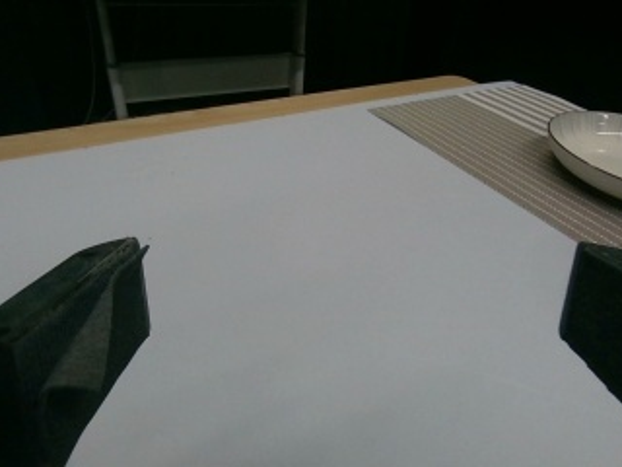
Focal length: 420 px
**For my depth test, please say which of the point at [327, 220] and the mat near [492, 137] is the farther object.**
The mat near [492, 137]

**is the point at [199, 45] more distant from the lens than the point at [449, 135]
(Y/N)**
Y

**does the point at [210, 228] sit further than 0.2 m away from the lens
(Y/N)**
Y

